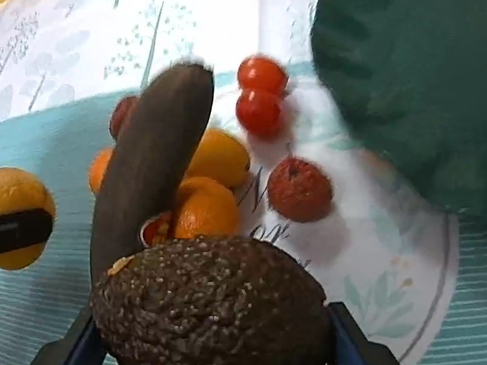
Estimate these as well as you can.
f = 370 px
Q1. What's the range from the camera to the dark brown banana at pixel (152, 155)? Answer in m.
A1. About 0.139 m from the camera.

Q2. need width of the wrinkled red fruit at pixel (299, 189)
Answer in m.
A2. I'd estimate 0.033 m.

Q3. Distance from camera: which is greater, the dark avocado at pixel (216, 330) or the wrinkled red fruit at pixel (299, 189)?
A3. The wrinkled red fruit, it's more distant.

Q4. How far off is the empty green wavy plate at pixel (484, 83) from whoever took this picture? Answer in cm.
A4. It's about 16.8 cm away.

